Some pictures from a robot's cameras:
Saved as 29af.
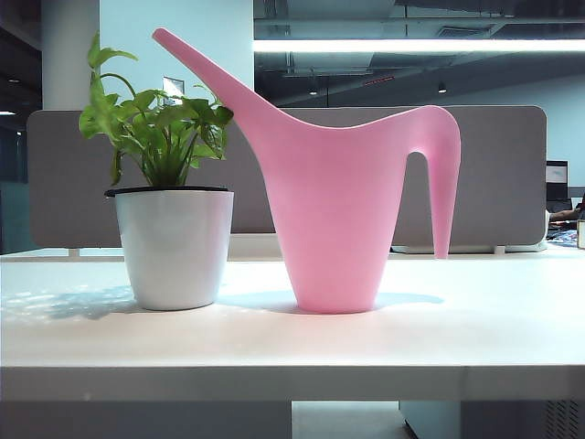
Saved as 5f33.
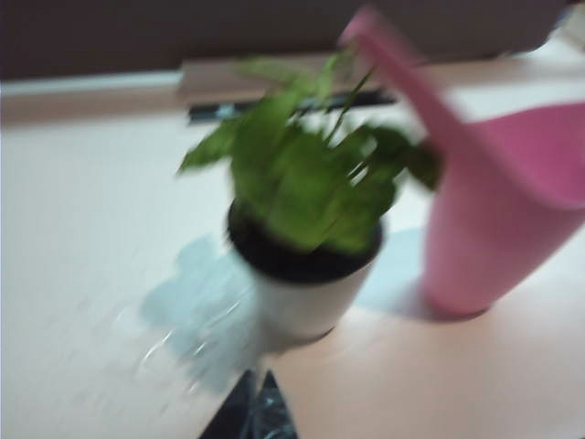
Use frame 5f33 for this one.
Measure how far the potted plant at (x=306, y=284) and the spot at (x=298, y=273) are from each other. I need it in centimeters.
1.2 cm
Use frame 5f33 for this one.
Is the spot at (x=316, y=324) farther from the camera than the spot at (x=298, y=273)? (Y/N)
Y
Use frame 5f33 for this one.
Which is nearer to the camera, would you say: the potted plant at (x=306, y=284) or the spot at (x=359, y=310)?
the potted plant at (x=306, y=284)
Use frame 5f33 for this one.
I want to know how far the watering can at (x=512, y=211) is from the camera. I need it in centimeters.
30.5 cm
